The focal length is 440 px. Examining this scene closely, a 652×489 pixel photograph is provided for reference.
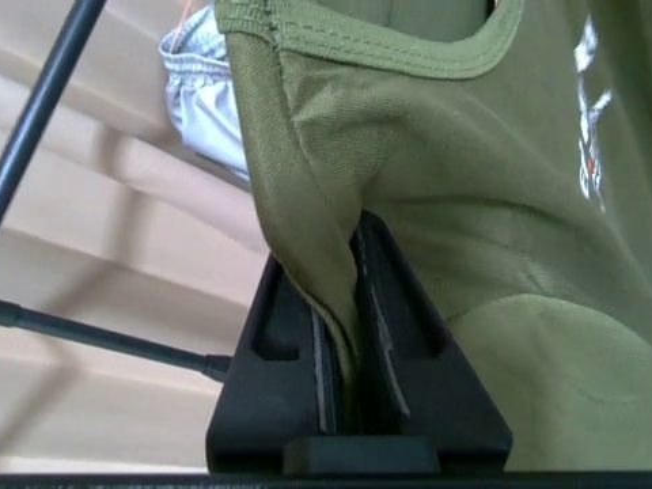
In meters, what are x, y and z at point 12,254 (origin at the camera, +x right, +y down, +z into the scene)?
(-0.414, 0.013, 0.553)

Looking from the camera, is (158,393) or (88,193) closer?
(88,193)

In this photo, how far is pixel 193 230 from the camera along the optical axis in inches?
26.95

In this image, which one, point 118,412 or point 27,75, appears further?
point 118,412

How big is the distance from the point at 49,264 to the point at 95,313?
0.091 meters

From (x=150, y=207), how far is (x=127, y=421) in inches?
13.30

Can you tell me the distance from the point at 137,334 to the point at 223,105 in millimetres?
356

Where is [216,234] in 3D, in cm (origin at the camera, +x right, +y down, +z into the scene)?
(-17.9, -1.7, 70.6)

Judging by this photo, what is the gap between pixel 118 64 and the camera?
582 millimetres

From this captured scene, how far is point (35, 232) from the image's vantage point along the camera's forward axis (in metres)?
0.582

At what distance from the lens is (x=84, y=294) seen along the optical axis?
0.603m

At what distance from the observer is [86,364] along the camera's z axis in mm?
649

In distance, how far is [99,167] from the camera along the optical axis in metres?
0.547

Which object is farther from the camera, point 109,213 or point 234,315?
point 234,315

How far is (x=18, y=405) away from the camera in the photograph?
22.12 inches

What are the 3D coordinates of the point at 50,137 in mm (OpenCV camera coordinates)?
(-326, -126, 498)

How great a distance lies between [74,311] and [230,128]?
12.98 inches

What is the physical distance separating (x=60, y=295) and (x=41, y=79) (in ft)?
1.036

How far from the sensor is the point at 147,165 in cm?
56.2

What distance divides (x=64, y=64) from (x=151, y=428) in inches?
21.92

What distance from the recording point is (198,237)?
2.281 ft
